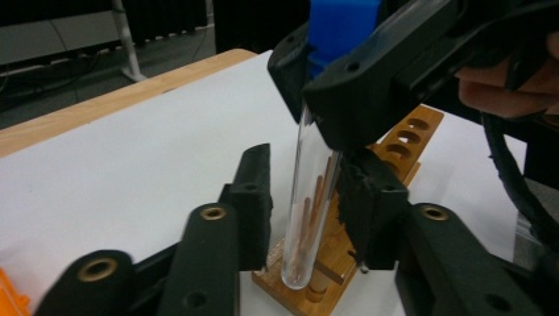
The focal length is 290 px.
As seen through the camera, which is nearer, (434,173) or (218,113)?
(434,173)

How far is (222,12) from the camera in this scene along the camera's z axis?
142.2cm

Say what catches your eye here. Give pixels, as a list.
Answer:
- blue-capped tube (309,203)

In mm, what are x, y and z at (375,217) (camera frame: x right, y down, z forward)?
(25, 16, 76)

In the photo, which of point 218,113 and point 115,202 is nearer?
point 115,202

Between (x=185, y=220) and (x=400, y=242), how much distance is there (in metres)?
0.25

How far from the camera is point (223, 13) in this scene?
55.92 inches

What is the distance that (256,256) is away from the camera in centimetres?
8.3

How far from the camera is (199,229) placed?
66mm

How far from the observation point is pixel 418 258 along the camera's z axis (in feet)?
0.21

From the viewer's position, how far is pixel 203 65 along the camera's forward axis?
60.4 cm

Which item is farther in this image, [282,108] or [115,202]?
[282,108]

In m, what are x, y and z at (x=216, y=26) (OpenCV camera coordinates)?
(-0.332, -0.696, 1.507)

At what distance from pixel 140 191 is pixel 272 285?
17.7 cm

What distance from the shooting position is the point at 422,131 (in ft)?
0.92

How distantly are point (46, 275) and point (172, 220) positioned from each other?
0.10 m

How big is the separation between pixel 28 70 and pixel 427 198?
227.9 cm

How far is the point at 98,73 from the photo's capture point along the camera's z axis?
1830 millimetres
